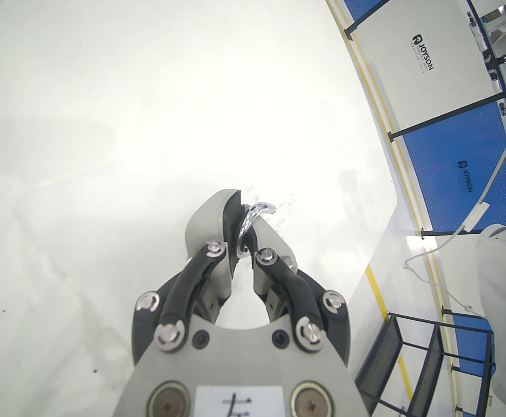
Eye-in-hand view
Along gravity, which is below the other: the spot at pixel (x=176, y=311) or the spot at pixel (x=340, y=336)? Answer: the spot at pixel (x=176, y=311)
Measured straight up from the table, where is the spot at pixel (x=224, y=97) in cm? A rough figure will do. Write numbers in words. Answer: zero centimetres
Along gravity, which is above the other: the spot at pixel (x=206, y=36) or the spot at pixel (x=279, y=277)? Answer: the spot at pixel (x=279, y=277)
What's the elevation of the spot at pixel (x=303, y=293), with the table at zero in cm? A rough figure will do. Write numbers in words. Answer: eleven centimetres
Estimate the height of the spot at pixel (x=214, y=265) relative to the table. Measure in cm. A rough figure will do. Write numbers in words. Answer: eight centimetres
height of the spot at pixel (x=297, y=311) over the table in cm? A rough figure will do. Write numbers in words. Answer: eleven centimetres
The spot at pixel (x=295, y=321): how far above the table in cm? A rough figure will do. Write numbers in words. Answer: eleven centimetres
